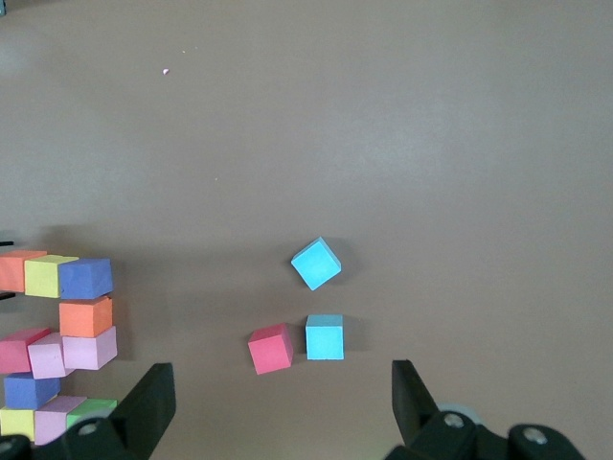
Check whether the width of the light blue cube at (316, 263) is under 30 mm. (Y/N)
N
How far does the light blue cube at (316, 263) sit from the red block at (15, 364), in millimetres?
about 576 mm
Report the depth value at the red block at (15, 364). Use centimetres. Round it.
about 66 cm
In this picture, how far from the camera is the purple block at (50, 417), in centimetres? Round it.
about 67 cm
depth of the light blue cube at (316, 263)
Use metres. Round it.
about 0.60 m
